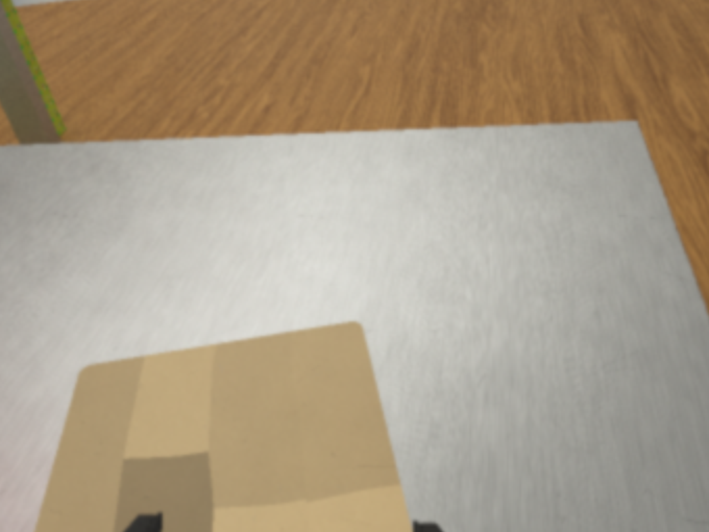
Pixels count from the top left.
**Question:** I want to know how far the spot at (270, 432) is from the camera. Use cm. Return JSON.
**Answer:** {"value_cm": 35.4}

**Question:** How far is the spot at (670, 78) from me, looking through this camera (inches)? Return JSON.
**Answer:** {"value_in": 87.3}

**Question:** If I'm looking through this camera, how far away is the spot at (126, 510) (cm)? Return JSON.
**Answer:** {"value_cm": 31.7}

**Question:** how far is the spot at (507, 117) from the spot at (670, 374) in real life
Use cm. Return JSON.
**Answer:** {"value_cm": 186.1}

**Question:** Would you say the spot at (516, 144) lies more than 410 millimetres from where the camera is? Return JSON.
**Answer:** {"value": true}

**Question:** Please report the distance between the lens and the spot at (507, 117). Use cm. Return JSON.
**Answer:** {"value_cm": 211.7}

